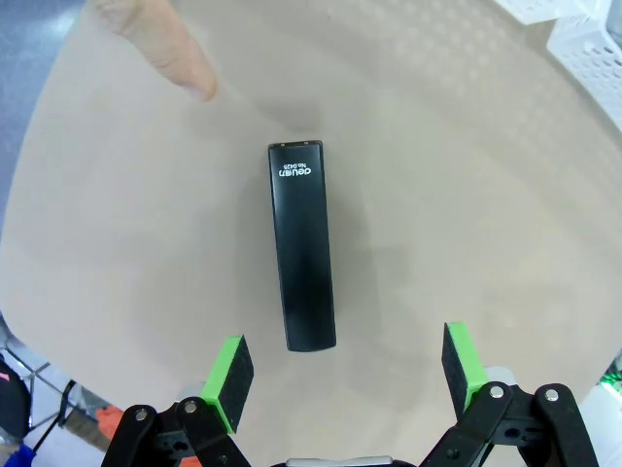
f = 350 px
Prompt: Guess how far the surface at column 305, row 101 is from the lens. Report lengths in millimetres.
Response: About 204 mm

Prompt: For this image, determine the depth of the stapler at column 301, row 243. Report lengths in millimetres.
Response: About 180 mm

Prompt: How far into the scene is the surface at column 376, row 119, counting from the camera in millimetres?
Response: About 208 mm

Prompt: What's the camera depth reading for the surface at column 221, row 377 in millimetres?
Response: About 115 mm

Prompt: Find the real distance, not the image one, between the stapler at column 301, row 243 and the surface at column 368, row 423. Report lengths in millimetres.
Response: About 188 mm

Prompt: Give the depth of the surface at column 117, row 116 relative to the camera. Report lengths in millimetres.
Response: About 200 mm

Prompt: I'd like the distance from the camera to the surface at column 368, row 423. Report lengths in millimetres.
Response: About 271 mm

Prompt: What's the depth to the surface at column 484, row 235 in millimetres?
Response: About 230 mm

